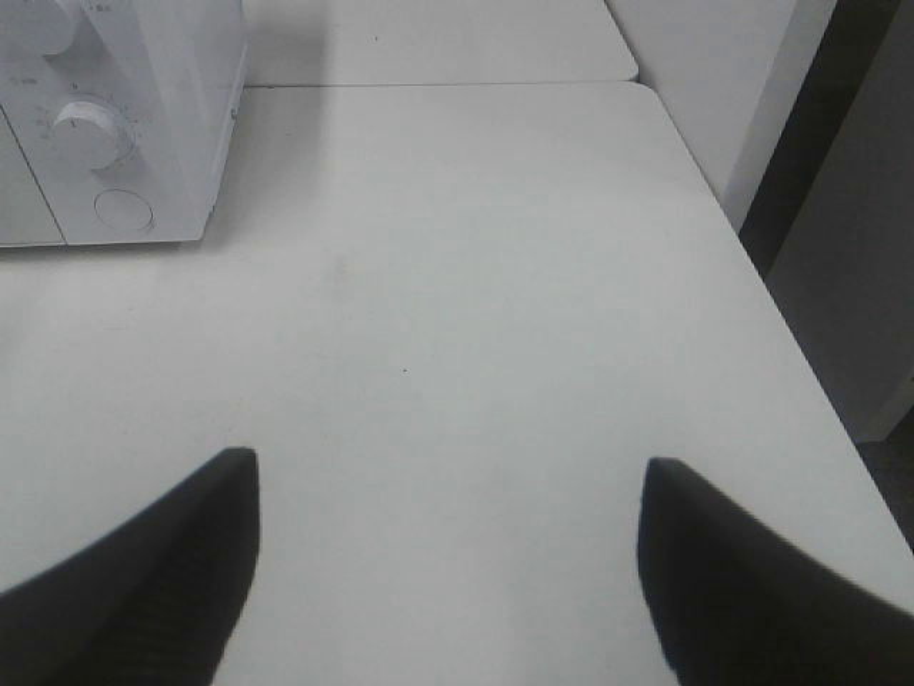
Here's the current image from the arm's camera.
Ignoring sideways offset, the round button at <90, 132> is ahead of the fingertips along the gripper's axis by 32 cm.
Measured left/right from the fingertips, the round button at <90, 132> sits 20 cm left.
